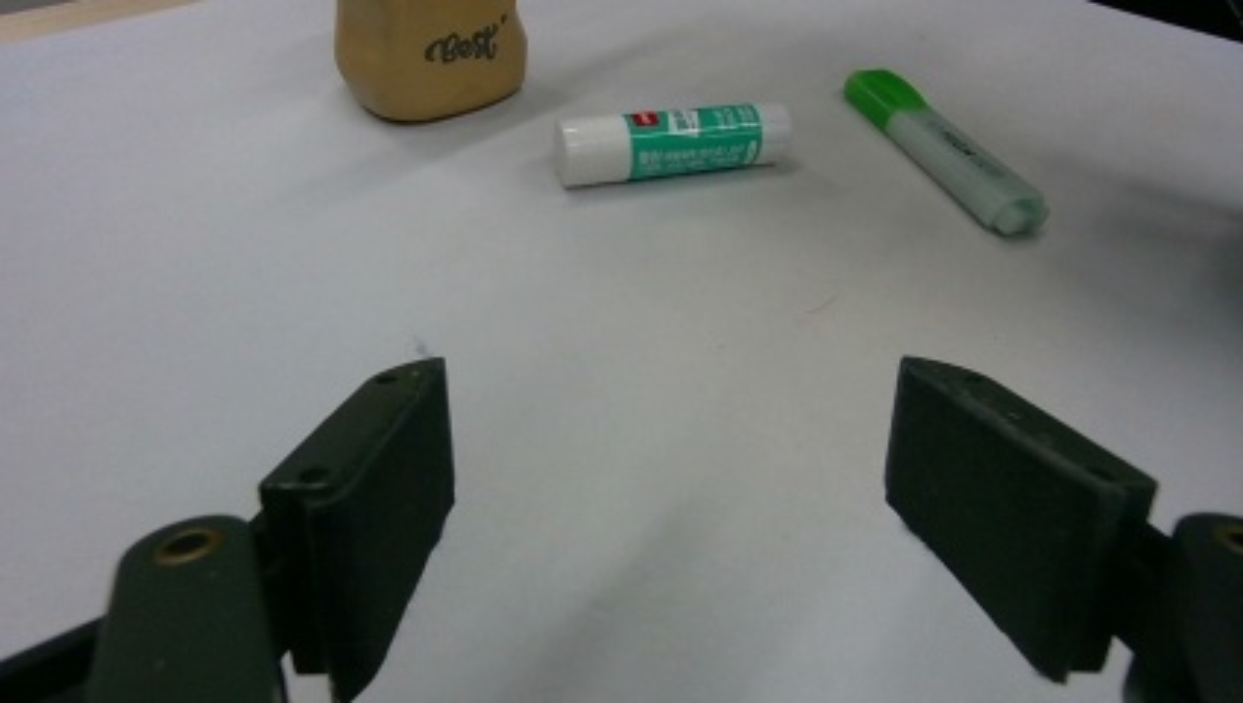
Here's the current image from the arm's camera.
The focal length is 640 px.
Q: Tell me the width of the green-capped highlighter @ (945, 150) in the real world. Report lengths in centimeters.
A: 2.4 centimeters
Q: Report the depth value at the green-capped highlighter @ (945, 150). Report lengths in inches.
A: 10.8 inches
